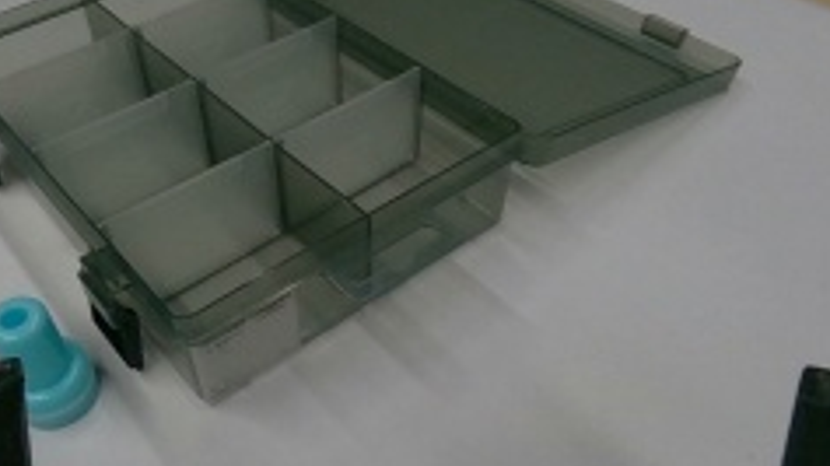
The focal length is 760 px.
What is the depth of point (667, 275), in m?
0.25
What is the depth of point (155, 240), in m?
0.24
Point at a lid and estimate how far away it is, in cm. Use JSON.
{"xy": [586, 68], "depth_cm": 32.7}
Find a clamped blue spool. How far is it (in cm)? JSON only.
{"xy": [22, 334], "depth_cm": 20.3}
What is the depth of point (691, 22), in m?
0.35
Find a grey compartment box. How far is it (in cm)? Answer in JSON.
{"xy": [355, 124], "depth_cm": 26.3}
